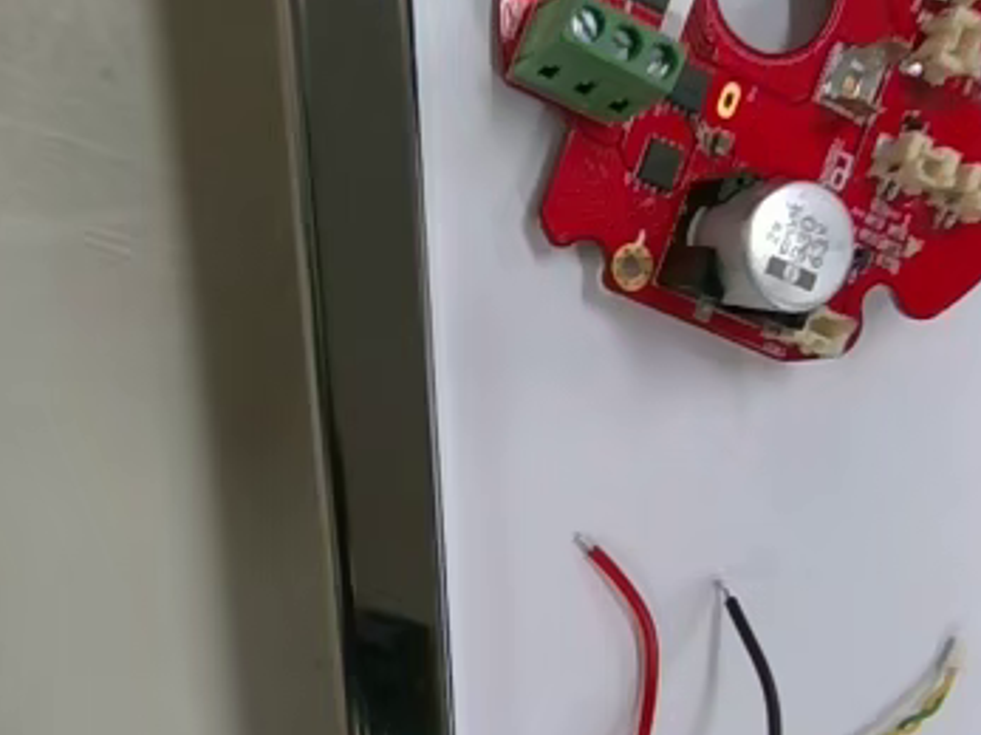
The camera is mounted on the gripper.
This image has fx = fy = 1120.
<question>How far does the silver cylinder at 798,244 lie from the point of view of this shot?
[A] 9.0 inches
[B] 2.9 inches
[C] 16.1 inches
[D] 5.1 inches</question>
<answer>D</answer>
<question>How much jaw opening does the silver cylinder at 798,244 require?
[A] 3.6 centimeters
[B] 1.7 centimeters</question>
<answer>B</answer>
